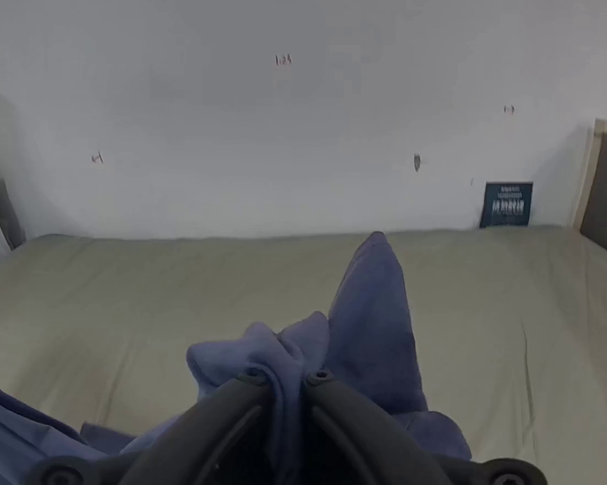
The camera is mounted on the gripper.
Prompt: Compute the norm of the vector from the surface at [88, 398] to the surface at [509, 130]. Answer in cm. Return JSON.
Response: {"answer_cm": 114.3}

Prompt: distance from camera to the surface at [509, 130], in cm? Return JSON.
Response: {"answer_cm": 71.1}

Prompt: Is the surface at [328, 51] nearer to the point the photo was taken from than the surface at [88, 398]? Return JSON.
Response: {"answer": false}

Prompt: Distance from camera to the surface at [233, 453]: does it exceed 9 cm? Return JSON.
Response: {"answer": false}

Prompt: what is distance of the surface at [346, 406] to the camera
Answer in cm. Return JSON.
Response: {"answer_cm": 7.5}

